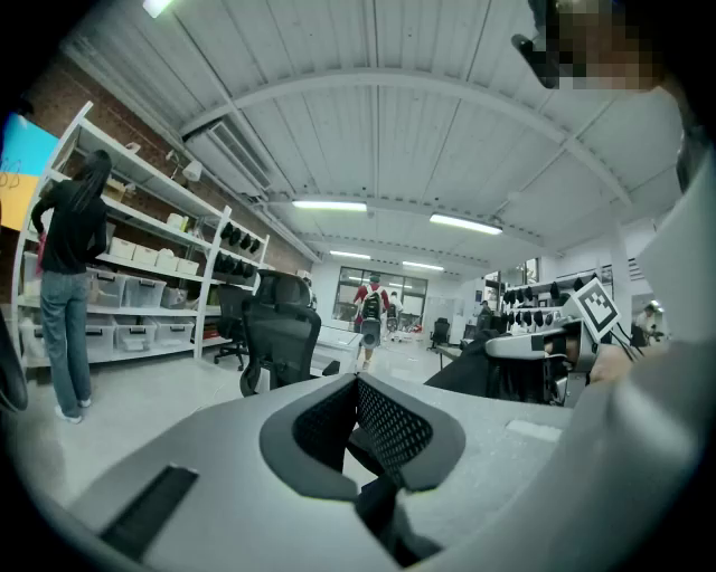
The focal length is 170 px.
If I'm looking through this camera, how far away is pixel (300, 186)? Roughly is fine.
2.7 m.
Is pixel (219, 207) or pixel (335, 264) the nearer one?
Pixel (219, 207).
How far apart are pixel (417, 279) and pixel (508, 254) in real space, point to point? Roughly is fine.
2.7 m.
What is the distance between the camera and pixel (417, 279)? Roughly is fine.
5.3 m.
